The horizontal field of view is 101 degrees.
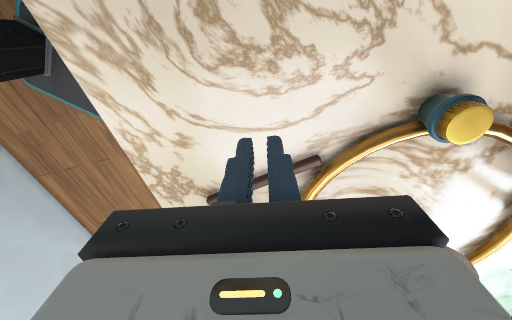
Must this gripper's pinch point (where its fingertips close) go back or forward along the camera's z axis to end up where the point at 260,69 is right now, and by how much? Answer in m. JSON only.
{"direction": "forward", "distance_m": 0.147}

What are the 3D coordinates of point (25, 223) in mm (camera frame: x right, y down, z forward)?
(-1565, 431, 1436)

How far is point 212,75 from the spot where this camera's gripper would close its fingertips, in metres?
0.205

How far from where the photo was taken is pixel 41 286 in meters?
1.447

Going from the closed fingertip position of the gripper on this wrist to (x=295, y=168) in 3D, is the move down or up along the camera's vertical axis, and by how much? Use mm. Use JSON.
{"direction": "down", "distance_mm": 24}

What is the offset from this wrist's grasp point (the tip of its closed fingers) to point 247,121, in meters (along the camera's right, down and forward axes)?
(-0.018, -0.055, 0.190)

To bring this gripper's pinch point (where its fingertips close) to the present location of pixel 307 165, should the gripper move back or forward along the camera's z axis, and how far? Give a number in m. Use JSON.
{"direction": "forward", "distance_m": 0.210}

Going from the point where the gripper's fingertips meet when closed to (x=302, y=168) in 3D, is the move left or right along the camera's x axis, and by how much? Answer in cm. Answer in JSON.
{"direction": "right", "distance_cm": 7.9}

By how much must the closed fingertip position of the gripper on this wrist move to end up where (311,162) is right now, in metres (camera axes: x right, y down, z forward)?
(0.094, 0.014, 0.207)

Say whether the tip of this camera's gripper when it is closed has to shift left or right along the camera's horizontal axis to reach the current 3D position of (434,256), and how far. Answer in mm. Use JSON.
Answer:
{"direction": "right", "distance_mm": 42}

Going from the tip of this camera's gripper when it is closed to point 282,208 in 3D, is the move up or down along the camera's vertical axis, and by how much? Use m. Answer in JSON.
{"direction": "down", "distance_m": 0.026}

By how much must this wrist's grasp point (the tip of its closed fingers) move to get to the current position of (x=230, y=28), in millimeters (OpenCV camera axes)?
(-38, -168, 121)

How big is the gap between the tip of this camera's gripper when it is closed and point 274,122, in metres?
0.199

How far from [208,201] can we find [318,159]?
0.745 ft

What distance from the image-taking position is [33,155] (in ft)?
4.727

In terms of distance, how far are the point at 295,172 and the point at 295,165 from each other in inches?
0.50

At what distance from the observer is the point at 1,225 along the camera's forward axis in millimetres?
1320

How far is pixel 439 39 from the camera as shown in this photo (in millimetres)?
287

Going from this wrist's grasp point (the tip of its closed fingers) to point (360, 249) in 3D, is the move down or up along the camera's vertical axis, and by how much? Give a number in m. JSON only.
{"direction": "down", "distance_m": 0.034}
